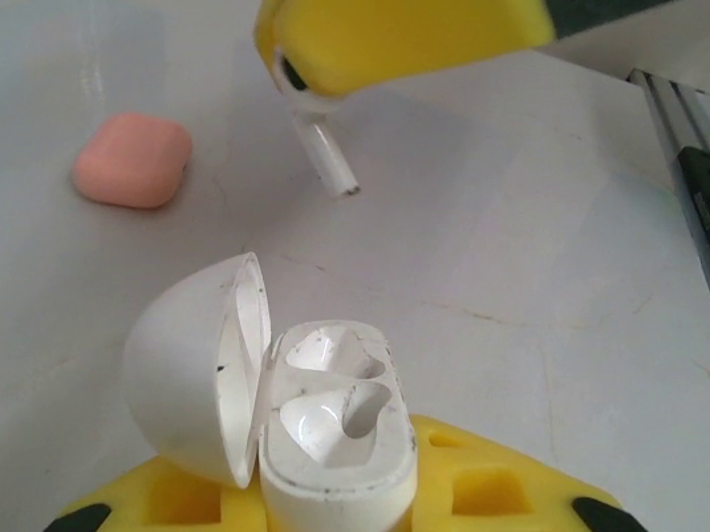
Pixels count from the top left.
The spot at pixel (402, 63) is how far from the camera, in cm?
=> 8.0
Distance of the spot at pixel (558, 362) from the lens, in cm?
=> 22.5
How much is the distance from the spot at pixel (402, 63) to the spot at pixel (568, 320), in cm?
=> 19.9
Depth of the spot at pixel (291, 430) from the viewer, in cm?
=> 6.9
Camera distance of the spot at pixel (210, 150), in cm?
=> 27.9
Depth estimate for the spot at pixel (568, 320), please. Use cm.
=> 24.7
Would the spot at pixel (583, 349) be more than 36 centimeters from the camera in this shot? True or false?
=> False
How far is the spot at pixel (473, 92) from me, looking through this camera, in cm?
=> 42.6
